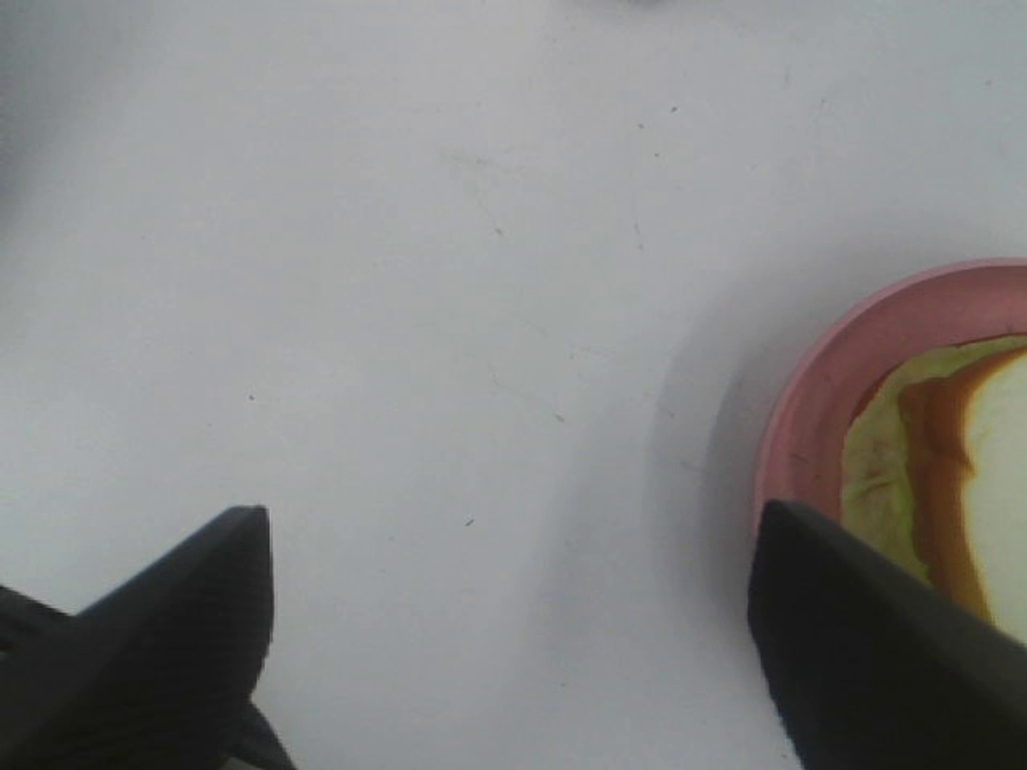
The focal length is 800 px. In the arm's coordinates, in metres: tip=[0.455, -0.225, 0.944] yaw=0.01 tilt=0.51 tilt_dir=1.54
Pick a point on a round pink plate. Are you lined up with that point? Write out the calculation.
Round pink plate: at (811, 387)
Where the gripper would land: (489, 503)
Error right in the image ≈ 0.123 m
Error up in the image ≈ 0.045 m
Image right, in the arm's axes = (cos(yaw), sin(yaw)) = (cos(0.01), sin(0.01)) = (1.000, 0.010)
Image up, in the arm's axes = (-sin(yaw), cos(yaw)) = (-0.010, 1.000)
Move = error right * image right + error up * image up = 0.123 * (1.000, 0.010) + 0.045 * (-0.010, 1.000) = (0.123, 0.046) m
Goal = tip + move = (0.455, -0.225) + (0.123, 0.046) = (0.578, -0.179) m
Distance to move = sqrt(0.123^2 + 0.046^2) = 0.131 m
Lined up (within 0.02 m)? 0.131 >= 0.02, so no
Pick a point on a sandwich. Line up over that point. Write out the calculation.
Sandwich: at (963, 466)
Where the gripper would land: (489, 503)
Error right in the image ≈ 0.158 m
Error up in the image ≈ 0.015 m
Image right, in the arm's axes = (cos(yaw), sin(yaw)) = (cos(0.01), sin(0.01)) = (1.000, 0.010)
Image up, in the arm's axes = (-sin(yaw), cos(yaw)) = (-0.010, 1.000)
Move = error right * image right + error up * image up = 0.158 * (1.000, 0.010) + 0.015 * (-0.010, 1.000) = (0.158, 0.017) m
Goal = tip + move = (0.455, -0.225) + (0.158, 0.017) = (0.613, -0.208) m
Distance to move = sqrt(0.158^2 + 0.017^2) = 0.159 m
Lined up to begin with (within 0.02 m)? 0.159 >= 0.02, so no
